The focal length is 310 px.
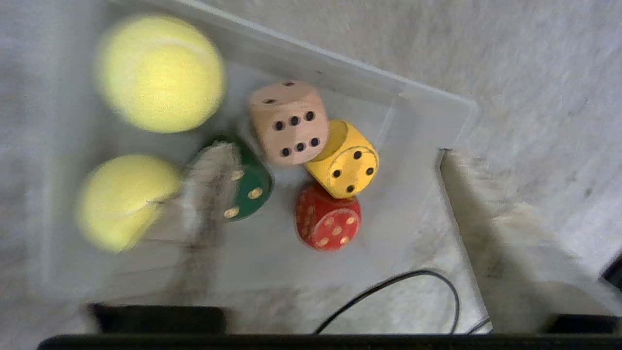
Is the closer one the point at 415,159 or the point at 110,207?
the point at 110,207

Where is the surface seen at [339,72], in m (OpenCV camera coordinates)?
(0.023, -0.085, 0.256)

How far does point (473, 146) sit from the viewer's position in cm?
36.4

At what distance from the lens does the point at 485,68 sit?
32.0 cm

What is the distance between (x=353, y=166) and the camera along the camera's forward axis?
0.238 meters

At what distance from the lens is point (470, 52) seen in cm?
30.3

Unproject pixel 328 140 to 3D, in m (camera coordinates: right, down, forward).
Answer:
(0.012, -0.027, 0.238)

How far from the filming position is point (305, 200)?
279 millimetres

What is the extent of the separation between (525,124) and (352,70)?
0.875 feet

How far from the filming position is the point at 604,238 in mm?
668

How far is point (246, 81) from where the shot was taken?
9.18 inches

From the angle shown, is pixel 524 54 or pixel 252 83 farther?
pixel 524 54

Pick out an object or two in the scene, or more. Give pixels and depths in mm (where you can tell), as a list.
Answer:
- shallow translucent plastic clear box (340,78)
- dark green die (250,187): 212 mm
- yellow die (346,162): 234 mm
- red die (328,220): 259 mm

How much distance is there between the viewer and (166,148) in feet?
0.761

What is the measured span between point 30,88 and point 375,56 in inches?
9.60

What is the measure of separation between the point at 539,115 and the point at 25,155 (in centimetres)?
51.3

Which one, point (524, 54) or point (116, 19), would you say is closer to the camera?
point (116, 19)

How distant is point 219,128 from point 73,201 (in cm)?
10.4
